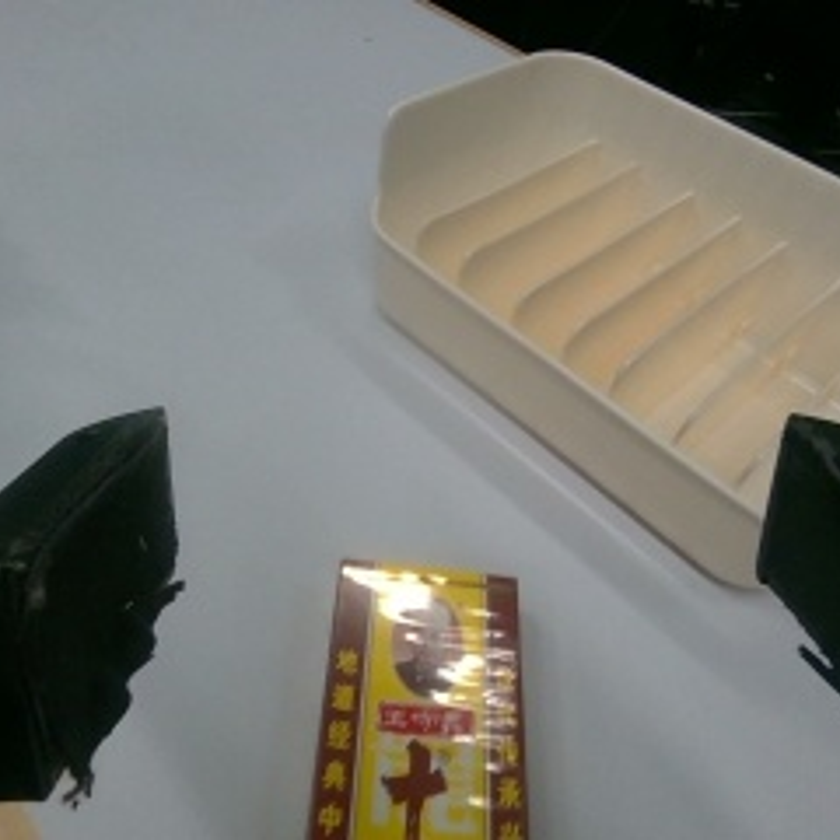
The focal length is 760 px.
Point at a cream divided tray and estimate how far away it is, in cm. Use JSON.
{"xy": [677, 337], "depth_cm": 29.3}
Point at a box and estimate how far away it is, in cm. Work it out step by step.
Position in the image: (421, 754)
Edges: (323, 700), (519, 700)
Span in the image = 519 - 323 = 196 px
Physical span ≈ 5.7 cm
Distance from the camera = focal length · physical span / span in the image = 760 · 5.7 / 196 = 22.1 cm
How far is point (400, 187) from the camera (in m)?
0.337
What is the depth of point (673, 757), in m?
0.241
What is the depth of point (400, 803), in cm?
20.2
